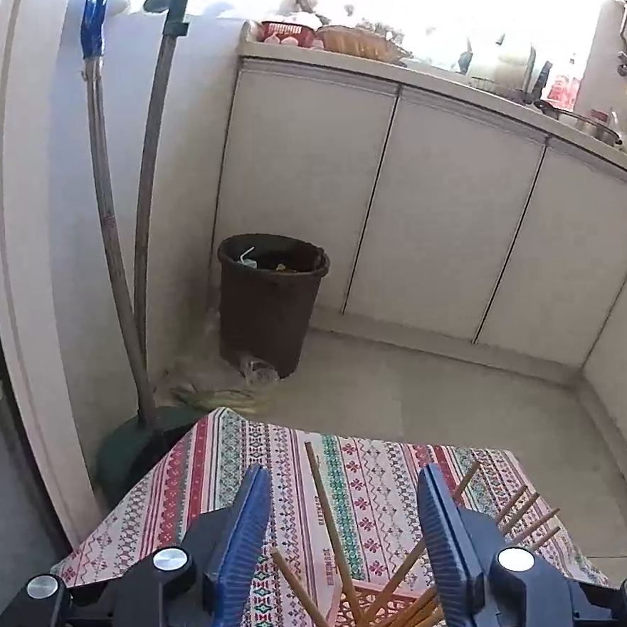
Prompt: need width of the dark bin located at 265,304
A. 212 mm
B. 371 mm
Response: A

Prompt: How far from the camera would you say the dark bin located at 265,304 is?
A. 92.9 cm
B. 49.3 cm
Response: A

